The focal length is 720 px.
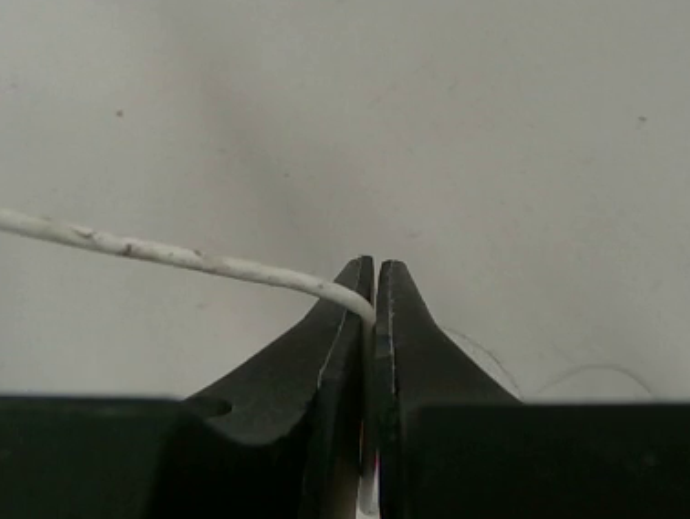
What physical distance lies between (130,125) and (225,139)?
0.290ft

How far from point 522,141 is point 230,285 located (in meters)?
0.227

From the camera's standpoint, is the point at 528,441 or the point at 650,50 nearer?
the point at 528,441

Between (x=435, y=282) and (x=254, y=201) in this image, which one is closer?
(x=435, y=282)

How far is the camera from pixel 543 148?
19.24 inches

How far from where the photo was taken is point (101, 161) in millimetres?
579

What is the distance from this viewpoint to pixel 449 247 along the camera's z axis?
1.552 ft

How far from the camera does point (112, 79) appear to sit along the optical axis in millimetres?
619

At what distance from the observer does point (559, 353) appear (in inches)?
16.71

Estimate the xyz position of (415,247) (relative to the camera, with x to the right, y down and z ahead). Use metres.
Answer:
(0.048, -0.008, 0.479)

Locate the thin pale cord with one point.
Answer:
(77, 234)

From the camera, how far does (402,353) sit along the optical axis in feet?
0.313

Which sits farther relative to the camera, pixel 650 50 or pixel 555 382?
pixel 650 50

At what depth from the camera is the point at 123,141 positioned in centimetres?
58.4

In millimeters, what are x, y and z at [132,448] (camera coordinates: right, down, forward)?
(-10, 8, 34)

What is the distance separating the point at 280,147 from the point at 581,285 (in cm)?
24.5

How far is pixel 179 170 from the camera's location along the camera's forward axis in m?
0.556

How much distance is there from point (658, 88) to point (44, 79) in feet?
1.682
